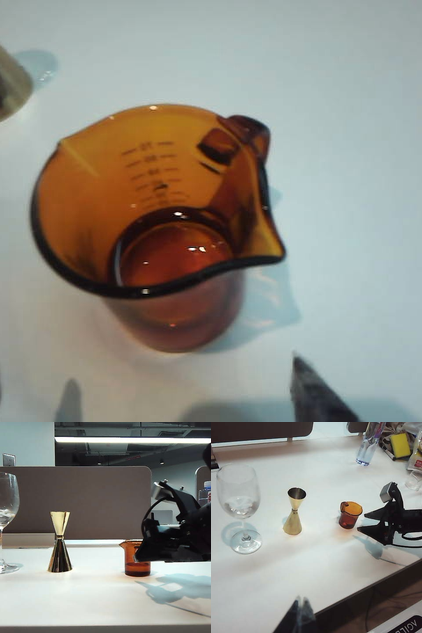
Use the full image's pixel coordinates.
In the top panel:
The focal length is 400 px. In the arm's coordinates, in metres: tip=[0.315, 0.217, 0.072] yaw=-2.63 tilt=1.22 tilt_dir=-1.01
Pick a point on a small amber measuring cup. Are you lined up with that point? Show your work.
Small amber measuring cup: pixel (159, 229)
Going straight down, the gripper lands at: (170, 406)
Offset right in the picture ≈ -0.005 m
Offset up in the picture ≈ 0.057 m
Picture right, in the arm's axes = (cos(yaw), sin(yaw)) = (cos(-2.63), sin(-2.63)) = (-0.872, -0.490)
Picture up, in the arm's axes = (-sin(yaw), cos(yaw)) = (0.490, -0.872)
Move = offset right · picture right + offset up · picture up = -0.005 · (-0.872, -0.490) + 0.057 · (0.490, -0.872) = (0.032, -0.047) m
New position = tip + move = (0.315, 0.217) + (0.032, -0.047) = (0.347, 0.170) m
Distance to move = √(0.032² + (-0.047)²) = 0.057 m
Lined up (within 0.02 m)? 0.057 ≥ 0.02, so no
